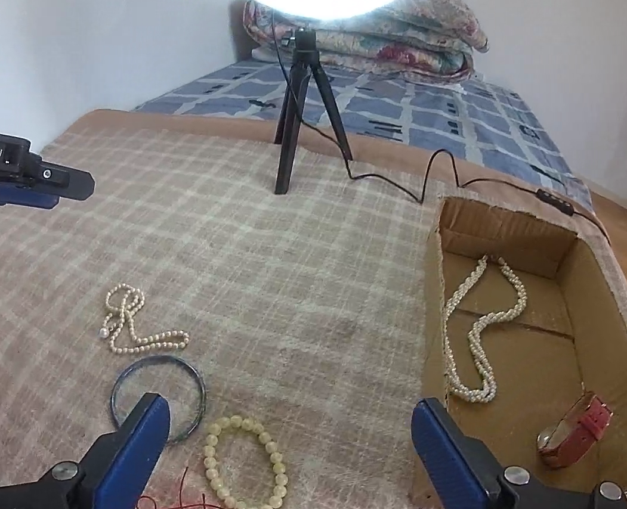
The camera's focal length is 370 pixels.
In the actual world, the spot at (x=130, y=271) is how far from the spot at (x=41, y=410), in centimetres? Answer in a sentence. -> The Euclidean distance from the spot at (x=130, y=271) to the spot at (x=41, y=410) measures 15.3 cm.
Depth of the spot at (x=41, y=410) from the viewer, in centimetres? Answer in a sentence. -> The spot at (x=41, y=410) appears at a camera distance of 19.7 cm.
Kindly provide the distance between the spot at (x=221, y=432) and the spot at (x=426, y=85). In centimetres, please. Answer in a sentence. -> The estimated distance from the spot at (x=426, y=85) to the spot at (x=221, y=432) is 109.1 cm.
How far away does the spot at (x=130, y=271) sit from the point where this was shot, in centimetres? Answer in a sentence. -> In this image, the depth of the spot at (x=130, y=271) is roughly 31.1 cm.
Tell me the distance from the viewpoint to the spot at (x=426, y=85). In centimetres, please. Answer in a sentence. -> The camera sees the spot at (x=426, y=85) at a depth of 100.1 cm.
